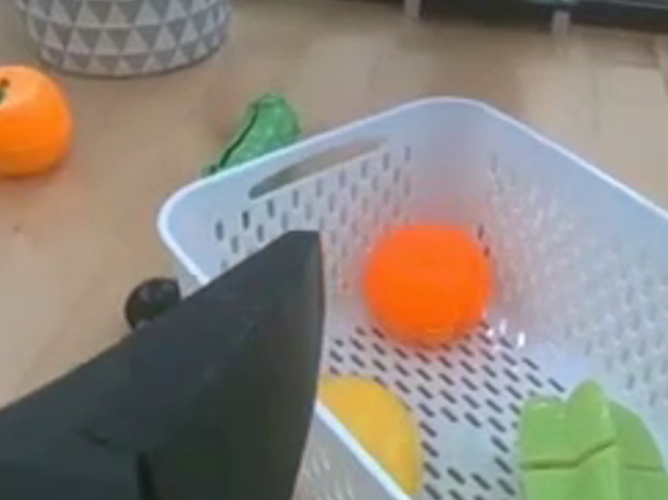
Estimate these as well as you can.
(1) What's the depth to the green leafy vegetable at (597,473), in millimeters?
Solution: It's 279mm away.
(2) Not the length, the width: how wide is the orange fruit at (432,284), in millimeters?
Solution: Roughly 53mm.
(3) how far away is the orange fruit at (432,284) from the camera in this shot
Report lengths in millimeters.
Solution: The depth is 358mm.
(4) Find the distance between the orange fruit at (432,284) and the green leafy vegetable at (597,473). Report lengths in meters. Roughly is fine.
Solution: 0.11m
